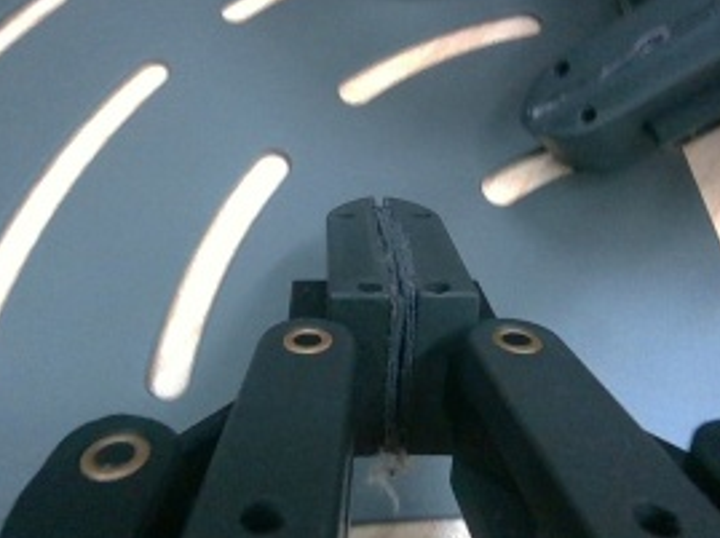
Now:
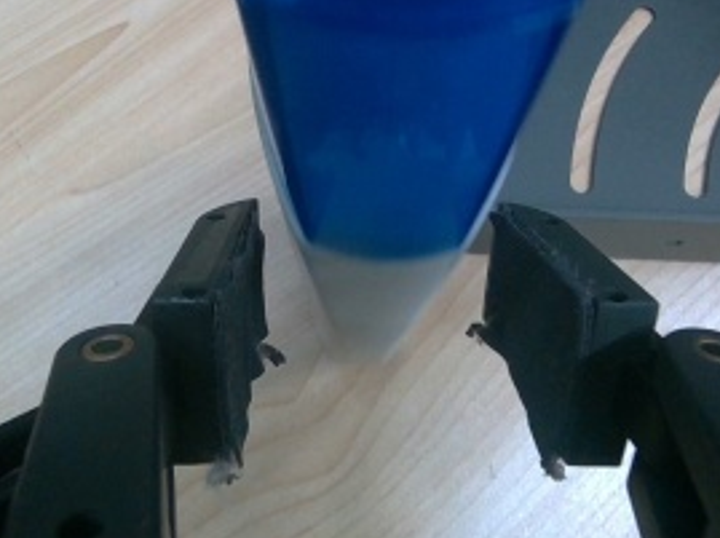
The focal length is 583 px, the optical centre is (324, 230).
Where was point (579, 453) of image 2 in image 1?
on the gripper
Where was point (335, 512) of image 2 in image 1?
out of view
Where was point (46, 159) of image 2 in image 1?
out of view
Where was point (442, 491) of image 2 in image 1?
out of view
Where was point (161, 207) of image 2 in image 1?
out of view
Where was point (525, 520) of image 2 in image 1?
out of view
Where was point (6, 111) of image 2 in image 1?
out of view
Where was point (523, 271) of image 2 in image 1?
on the gripper
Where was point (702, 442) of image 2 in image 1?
on the gripper
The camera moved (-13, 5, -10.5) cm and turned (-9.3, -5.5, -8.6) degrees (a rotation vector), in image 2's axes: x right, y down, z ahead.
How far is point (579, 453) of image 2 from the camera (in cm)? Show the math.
Match in image 1: it moves with the camera, so can't triangulate
Depth by eye: about 7.9 cm
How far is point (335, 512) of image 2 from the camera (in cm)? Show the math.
Match in image 1: out of view, so can't triangulate
Depth by eye: about 18.0 cm
